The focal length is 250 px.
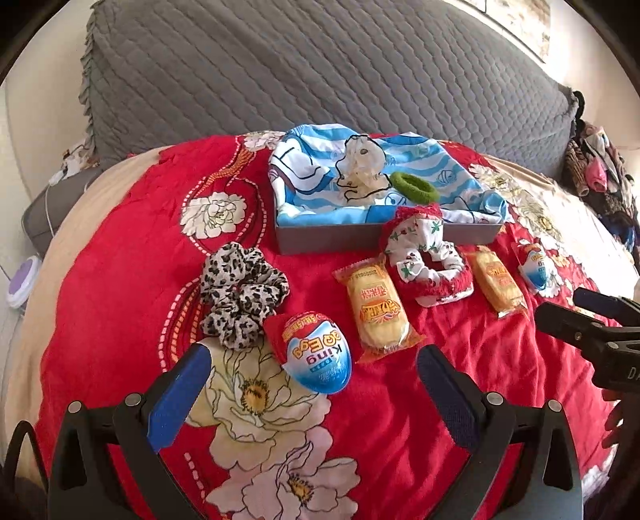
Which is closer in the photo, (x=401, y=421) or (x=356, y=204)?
(x=401, y=421)

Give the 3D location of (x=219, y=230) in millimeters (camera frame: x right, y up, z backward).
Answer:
(-115, 51, -273)

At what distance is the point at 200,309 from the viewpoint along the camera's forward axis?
0.679ft

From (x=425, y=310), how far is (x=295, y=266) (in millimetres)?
137

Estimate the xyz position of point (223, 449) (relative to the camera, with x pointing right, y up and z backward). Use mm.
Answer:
(-66, -124, -134)

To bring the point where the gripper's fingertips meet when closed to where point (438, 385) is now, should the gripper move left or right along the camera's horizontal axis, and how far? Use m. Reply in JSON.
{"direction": "right", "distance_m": 0.050}

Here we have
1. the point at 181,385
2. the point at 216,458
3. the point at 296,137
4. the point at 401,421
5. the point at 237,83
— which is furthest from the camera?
the point at 237,83

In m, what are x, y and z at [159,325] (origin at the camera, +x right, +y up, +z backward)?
(-0.141, -0.046, -0.187)

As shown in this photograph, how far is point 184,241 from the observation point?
0.254m

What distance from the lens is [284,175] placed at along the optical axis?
0.947ft

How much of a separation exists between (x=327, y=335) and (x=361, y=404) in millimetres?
60

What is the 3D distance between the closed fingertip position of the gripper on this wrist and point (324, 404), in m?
0.070

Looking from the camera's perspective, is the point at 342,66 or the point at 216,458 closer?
the point at 216,458

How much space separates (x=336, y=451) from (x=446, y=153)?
473mm

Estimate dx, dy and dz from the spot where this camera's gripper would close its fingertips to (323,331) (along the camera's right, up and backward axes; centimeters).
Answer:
(0.5, -0.5, -3.8)

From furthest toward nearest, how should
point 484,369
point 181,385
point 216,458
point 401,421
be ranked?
point 484,369 > point 401,421 > point 216,458 > point 181,385

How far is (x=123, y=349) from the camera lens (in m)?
0.161

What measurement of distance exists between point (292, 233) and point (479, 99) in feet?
2.807

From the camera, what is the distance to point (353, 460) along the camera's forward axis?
0.422 ft

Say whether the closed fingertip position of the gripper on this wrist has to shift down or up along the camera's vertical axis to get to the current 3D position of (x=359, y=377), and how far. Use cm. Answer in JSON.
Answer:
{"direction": "down", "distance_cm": 4.6}

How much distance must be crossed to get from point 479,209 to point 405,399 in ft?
0.869

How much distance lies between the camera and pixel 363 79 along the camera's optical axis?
1.638 ft

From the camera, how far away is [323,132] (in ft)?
1.196

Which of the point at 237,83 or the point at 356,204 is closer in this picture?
the point at 356,204

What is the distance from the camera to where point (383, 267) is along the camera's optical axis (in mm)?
226

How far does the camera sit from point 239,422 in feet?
0.506

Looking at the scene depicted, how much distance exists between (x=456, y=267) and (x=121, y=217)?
1.356 ft
